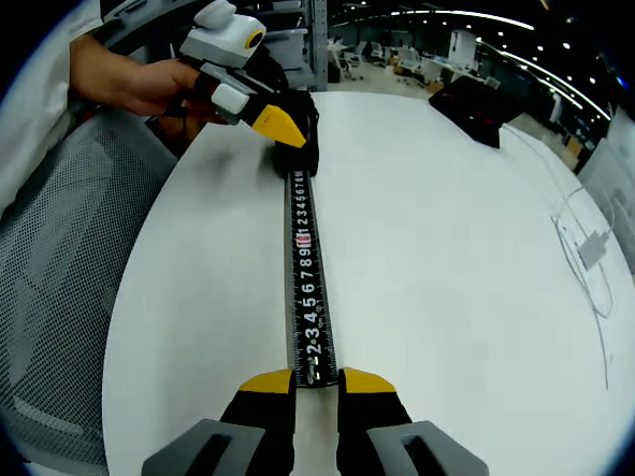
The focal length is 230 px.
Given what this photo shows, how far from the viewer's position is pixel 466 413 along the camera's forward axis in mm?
94

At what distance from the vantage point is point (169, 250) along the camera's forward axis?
0.192 metres

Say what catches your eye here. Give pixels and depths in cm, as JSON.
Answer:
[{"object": "blade", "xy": [309, 274], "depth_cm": 15.8}]

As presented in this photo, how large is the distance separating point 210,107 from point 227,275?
0.186m

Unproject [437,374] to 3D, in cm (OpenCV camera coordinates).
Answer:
(8.1, 8.9, 11.6)

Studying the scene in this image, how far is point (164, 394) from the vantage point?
0.346 ft

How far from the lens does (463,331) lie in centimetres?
13.2

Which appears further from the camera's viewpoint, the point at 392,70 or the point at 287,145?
the point at 392,70

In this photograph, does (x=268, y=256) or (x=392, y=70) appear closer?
(x=268, y=256)

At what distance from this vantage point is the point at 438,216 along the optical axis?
0.201 meters

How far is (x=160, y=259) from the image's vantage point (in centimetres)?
18.5

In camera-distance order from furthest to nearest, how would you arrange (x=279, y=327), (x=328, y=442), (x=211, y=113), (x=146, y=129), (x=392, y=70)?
1. (x=392, y=70)
2. (x=146, y=129)
3. (x=211, y=113)
4. (x=279, y=327)
5. (x=328, y=442)

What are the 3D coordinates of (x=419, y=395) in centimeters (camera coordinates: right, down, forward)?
(6.6, 9.9, 10.8)

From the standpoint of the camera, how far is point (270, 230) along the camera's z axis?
20.2cm

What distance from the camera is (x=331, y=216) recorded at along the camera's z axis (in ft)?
0.687

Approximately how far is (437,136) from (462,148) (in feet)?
0.156

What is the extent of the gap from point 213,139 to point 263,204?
0.230m

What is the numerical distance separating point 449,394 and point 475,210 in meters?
0.190
